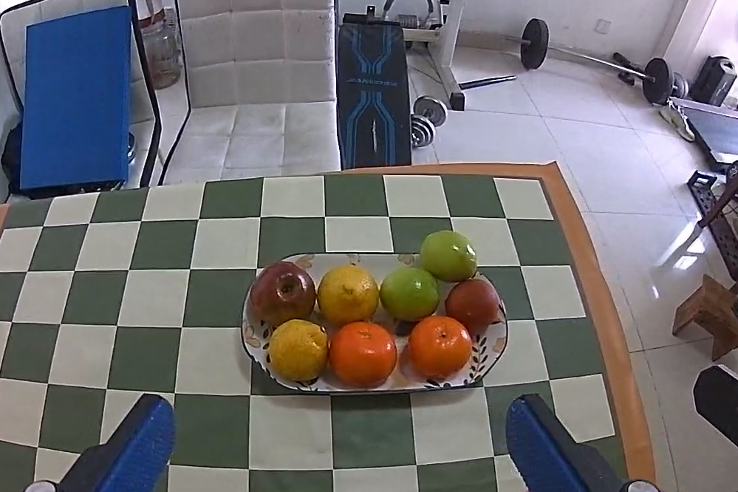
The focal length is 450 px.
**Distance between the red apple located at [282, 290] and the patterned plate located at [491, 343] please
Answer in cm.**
22.3 centimetres

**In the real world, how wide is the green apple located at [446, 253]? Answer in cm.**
5.9 centimetres

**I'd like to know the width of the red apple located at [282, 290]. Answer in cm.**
6.5 centimetres

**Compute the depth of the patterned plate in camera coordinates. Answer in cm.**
45.3 centimetres

